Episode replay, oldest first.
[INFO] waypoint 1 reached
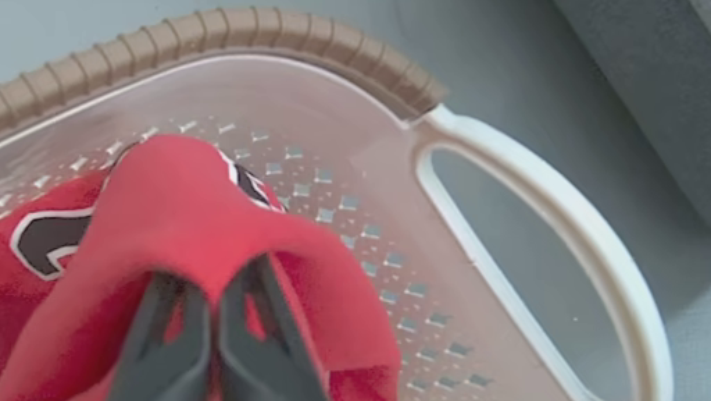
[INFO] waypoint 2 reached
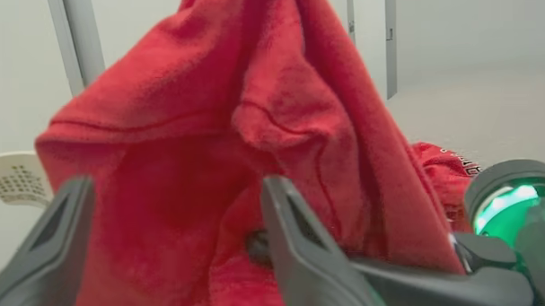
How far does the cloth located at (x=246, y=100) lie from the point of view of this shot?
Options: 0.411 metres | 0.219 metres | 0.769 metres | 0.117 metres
0.117 metres
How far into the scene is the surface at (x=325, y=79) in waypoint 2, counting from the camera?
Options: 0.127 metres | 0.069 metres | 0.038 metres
0.127 metres
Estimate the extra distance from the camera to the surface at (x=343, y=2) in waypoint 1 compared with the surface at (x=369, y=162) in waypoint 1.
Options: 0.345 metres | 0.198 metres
0.198 metres
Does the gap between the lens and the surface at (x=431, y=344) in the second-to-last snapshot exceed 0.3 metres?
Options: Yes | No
No
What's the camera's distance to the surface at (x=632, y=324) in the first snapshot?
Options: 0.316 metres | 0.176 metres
0.176 metres
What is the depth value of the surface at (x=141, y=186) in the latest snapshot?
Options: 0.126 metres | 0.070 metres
0.126 metres
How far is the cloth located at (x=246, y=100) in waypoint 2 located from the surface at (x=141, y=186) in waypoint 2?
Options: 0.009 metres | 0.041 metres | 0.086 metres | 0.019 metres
0.041 metres
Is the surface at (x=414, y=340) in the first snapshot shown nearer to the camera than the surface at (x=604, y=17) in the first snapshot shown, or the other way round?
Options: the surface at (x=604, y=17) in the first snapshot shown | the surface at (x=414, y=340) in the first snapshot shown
the surface at (x=414, y=340) in the first snapshot shown
